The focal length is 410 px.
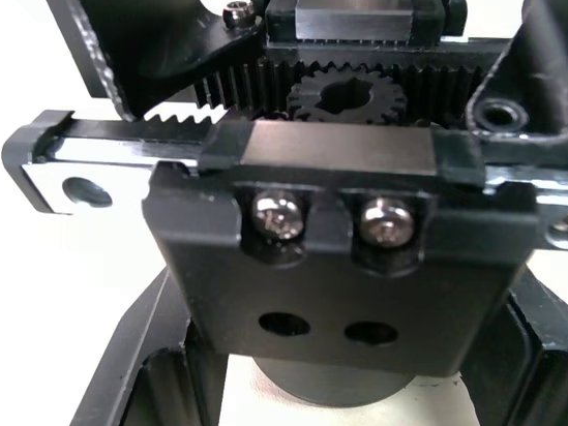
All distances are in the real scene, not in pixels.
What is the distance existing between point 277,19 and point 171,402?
0.061 meters

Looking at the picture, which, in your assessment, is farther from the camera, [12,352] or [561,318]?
[12,352]

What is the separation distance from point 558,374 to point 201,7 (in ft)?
0.246

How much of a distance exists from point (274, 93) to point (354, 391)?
6.0cm

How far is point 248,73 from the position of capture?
6.2 cm

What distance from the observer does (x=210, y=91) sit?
0.215 feet

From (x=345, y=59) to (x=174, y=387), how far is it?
56mm

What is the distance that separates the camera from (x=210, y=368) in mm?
69

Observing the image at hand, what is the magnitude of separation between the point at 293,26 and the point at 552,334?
0.061 metres

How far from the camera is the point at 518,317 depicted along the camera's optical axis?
0.201 ft

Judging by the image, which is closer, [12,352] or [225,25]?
[225,25]

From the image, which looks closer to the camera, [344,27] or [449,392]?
[344,27]

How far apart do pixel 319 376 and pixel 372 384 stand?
0.012 m

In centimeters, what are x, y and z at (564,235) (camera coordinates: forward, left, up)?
(5.0, -3.6, -0.3)

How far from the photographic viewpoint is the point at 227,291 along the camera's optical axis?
0.051 metres

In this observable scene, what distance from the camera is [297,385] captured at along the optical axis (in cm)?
8.4

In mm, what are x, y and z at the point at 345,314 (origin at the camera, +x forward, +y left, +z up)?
(50, -7, -12)

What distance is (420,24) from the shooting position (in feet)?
0.197

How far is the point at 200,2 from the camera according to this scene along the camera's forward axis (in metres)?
0.062

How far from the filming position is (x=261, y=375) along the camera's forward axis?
0.316 feet

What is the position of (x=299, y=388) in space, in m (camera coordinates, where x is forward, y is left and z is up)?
(0.085, -0.003, -0.036)
